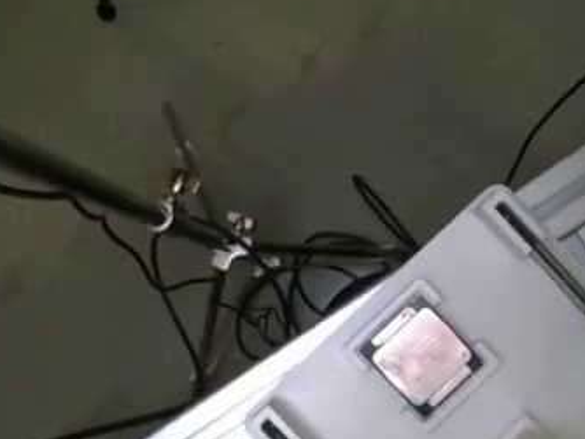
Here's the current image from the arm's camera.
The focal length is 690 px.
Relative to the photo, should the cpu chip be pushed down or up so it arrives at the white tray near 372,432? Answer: Down.
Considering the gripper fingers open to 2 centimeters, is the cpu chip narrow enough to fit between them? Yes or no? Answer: No.
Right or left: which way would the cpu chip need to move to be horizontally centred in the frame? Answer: Left.
